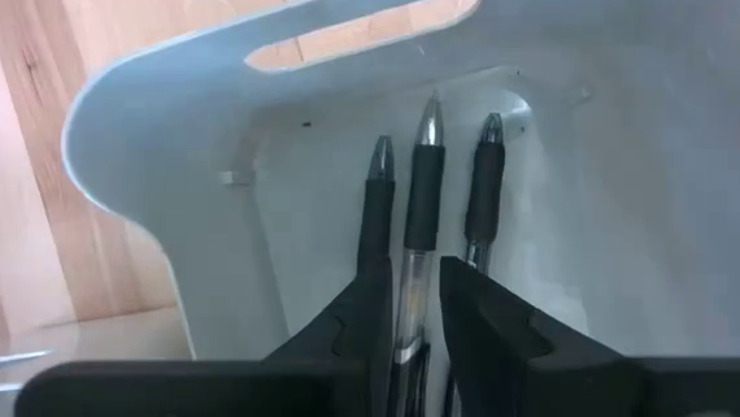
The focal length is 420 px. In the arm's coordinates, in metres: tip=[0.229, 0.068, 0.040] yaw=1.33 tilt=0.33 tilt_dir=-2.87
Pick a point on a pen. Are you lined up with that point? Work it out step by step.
Pen: at (422, 183)
Going straight down, the gripper lands at: (424, 239)
Error right in the picture ≈ -0.001 m
Error up in the picture ≈ 0.021 m
Picture right, in the arm's axes = (cos(yaw), sin(yaw)) = (cos(1.33), sin(1.33)) = (0.238, 0.971)
Picture up, in the arm's axes = (-sin(yaw), cos(yaw)) = (-0.971, 0.238)
Move = error right × picture right + error up × picture up = -0.001 × (0.238, 0.971) + 0.021 × (-0.971, 0.238) = (-0.021, 0.004) m
Target = tip + move = (0.229, 0.068) + (-0.021, 0.004) = (0.208, 0.072) m
Distance to move = √((-0.021)² + 0.004²) = 0.021 m
Lined up (within 0.02 m)? 0.021 ≥ 0.02, so no
